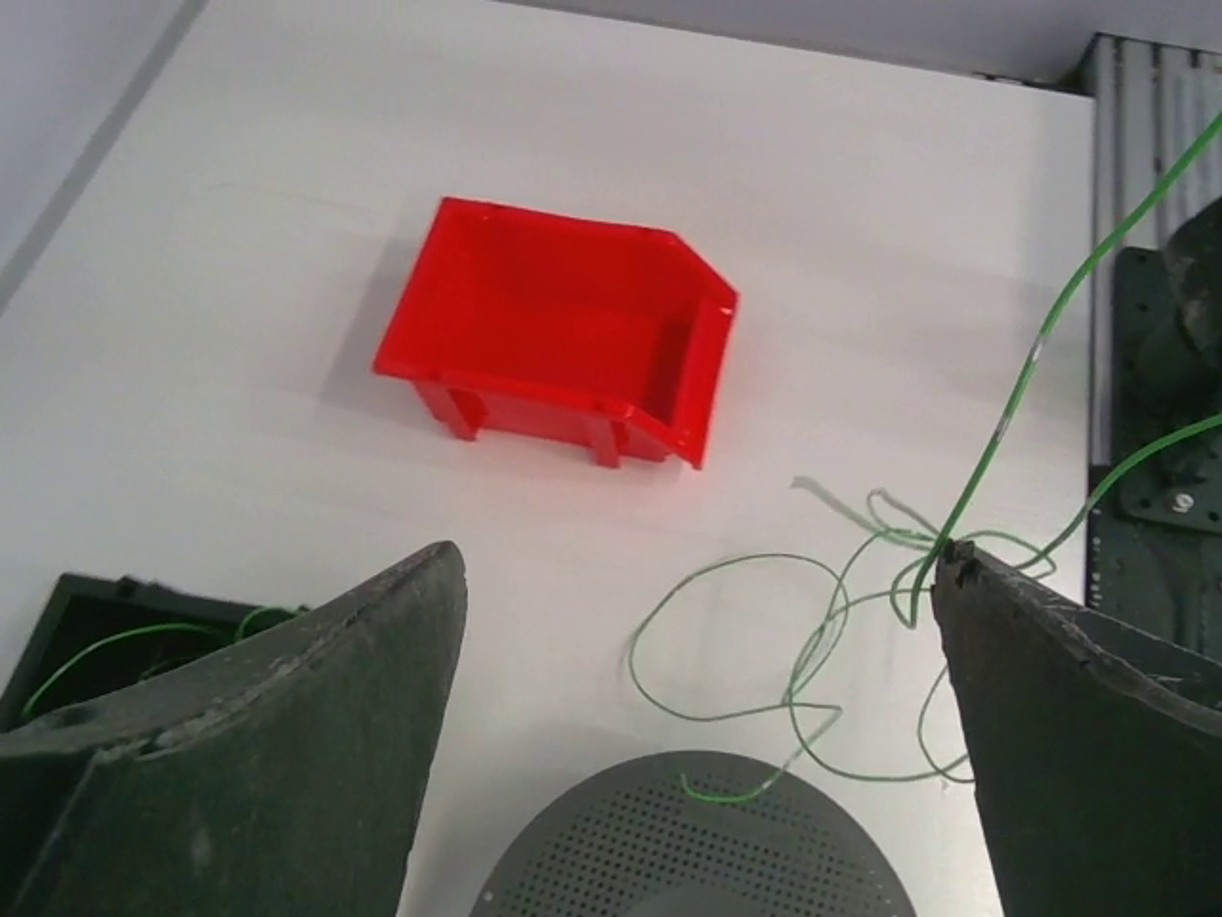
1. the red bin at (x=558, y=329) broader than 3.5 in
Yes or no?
Yes
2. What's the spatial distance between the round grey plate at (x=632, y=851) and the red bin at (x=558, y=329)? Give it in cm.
As the crow flies, the round grey plate at (x=632, y=851) to the red bin at (x=558, y=329) is 31.7 cm.
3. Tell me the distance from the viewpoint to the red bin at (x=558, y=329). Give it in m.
The camera sees the red bin at (x=558, y=329) at a depth of 0.533 m.
